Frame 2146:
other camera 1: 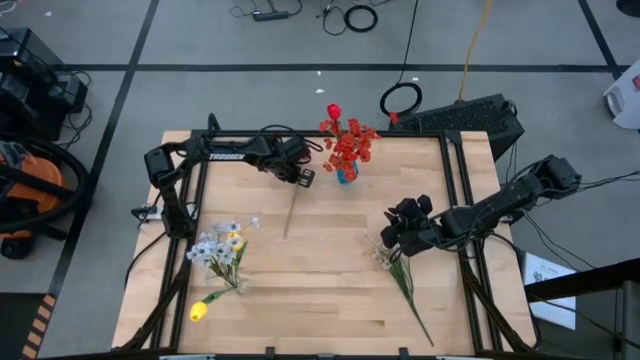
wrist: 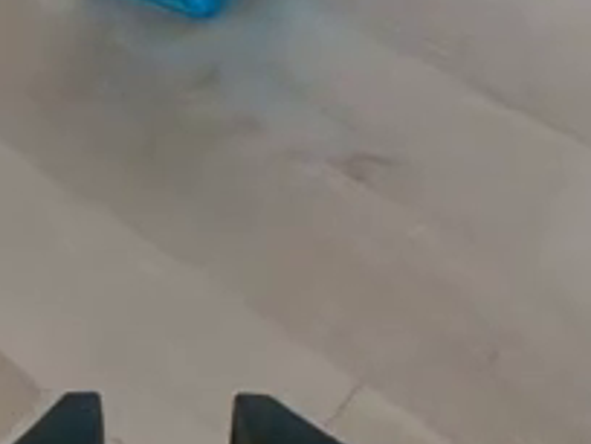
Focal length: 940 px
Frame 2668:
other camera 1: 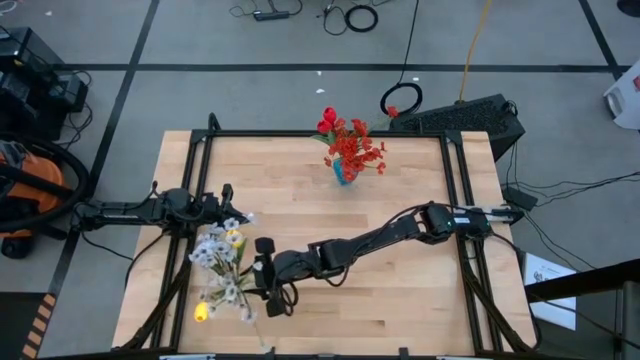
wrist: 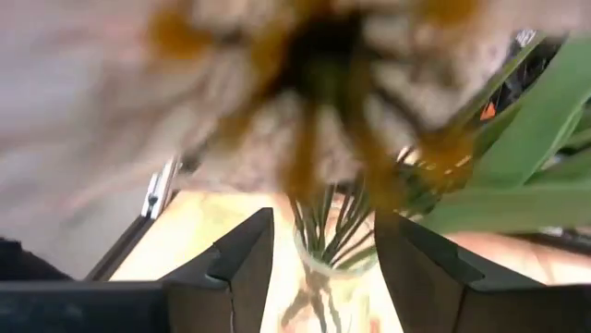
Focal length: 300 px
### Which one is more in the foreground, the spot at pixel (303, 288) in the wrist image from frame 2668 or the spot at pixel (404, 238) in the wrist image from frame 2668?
the spot at pixel (404, 238) in the wrist image from frame 2668

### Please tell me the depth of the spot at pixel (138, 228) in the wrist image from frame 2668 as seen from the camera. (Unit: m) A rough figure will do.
about 0.30 meters

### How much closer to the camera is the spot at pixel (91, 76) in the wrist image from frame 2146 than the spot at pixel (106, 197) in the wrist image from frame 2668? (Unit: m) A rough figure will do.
0.06 meters

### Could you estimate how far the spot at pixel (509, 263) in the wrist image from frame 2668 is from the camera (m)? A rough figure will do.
about 0.32 meters

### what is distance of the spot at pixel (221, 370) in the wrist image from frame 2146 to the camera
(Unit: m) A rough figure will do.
about 0.21 meters

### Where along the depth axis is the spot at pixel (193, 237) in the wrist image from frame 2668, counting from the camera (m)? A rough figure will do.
about 0.30 meters

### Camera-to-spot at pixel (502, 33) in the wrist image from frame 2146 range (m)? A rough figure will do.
about 0.29 meters

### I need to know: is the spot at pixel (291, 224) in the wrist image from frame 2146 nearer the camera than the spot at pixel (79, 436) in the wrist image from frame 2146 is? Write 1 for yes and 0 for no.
0

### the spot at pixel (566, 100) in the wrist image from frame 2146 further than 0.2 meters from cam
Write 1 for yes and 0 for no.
1

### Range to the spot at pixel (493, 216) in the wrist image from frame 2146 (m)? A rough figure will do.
about 0.25 meters

